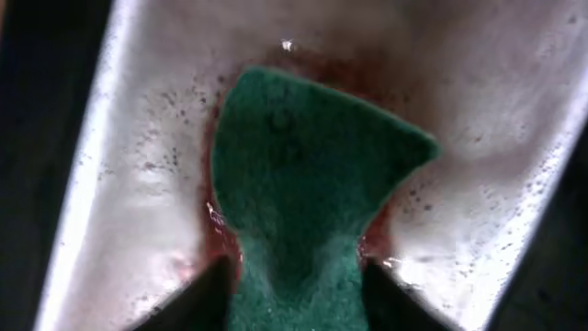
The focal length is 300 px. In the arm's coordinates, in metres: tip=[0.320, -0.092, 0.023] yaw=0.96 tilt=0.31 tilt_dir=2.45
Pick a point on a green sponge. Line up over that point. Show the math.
Green sponge: pixel (304, 184)
Where the gripper would land: (293, 271)
Offset right in the picture ~ 0.003 m
Offset up in the picture ~ 0.029 m
Picture right, in the arm's axes = (cos(yaw), sin(yaw)) = (cos(0.96), sin(0.96)) = (0.574, 0.819)
Picture up, in the arm's axes = (-sin(yaw), cos(yaw)) = (-0.819, 0.574)
Move = offset right * picture right + offset up * picture up = 0.003 * (0.574, 0.819) + 0.029 * (-0.819, 0.574) = (-0.022, 0.019) m
Target = tip + move = (0.320, -0.092) + (-0.022, 0.019) = (0.298, -0.073) m
Length of the move = sqrt((-0.022)**2 + 0.019**2) = 0.029 m
Already lined up (within 0.02 m)? 0.029 >= 0.02, so no
